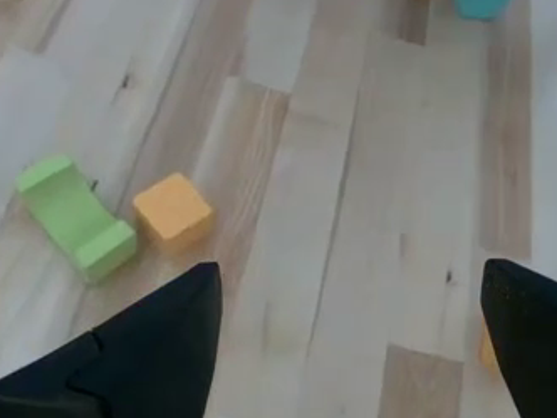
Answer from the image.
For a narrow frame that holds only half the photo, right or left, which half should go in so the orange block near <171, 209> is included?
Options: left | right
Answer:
left
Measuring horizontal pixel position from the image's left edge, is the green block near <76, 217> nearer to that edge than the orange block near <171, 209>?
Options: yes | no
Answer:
yes
